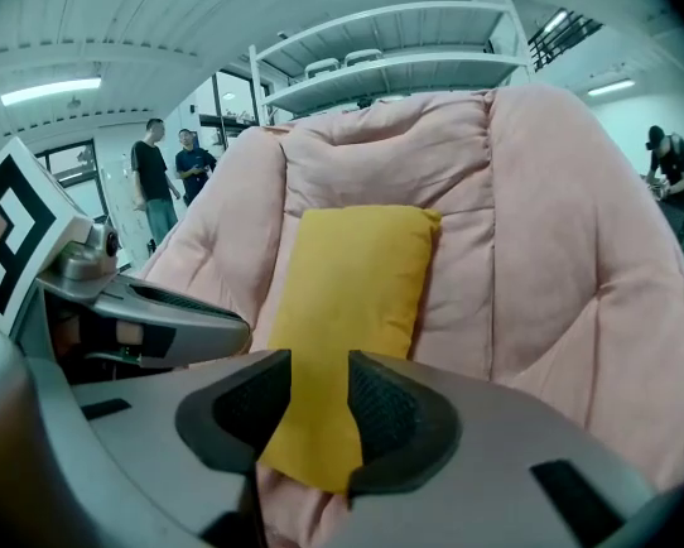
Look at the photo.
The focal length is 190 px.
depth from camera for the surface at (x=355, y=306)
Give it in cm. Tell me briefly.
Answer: Roughly 19.2 cm.
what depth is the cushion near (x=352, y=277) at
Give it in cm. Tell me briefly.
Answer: It's 19.9 cm away.
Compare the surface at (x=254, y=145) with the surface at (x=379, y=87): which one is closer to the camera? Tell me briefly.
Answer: The surface at (x=254, y=145) is closest.
